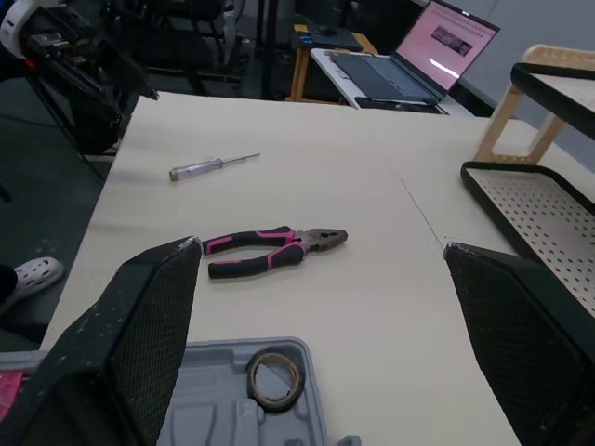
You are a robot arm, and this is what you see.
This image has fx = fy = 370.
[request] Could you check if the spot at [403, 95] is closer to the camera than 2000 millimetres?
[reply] Yes.
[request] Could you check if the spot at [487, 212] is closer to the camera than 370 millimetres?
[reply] No.
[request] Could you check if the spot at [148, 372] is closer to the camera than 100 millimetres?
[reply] Yes.
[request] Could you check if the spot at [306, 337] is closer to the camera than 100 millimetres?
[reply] No.
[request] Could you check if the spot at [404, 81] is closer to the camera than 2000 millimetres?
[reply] Yes.
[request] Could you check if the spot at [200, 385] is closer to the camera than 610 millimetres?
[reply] Yes.
